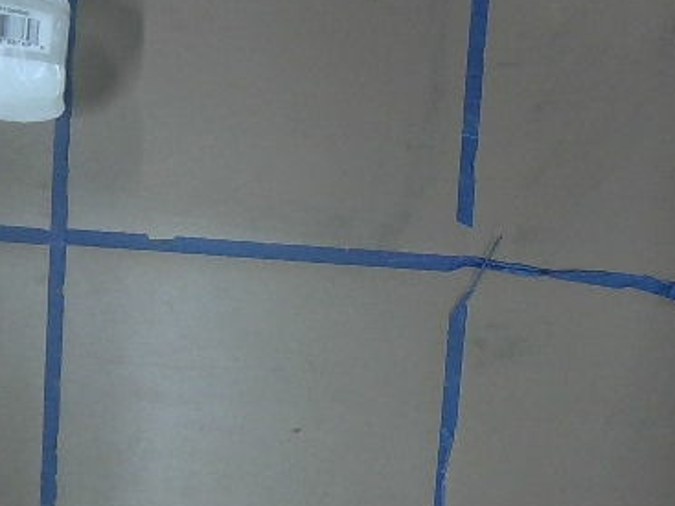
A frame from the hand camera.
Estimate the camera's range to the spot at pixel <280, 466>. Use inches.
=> Somewhere near 20.6 in.
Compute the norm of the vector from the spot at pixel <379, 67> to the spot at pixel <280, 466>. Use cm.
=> My estimate is 24.7 cm.
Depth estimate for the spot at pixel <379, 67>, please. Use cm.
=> 50.3 cm, roughly.
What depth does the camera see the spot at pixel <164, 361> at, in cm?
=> It's 52.8 cm away.
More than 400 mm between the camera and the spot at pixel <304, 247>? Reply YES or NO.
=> YES
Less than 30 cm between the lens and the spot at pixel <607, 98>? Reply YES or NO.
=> NO
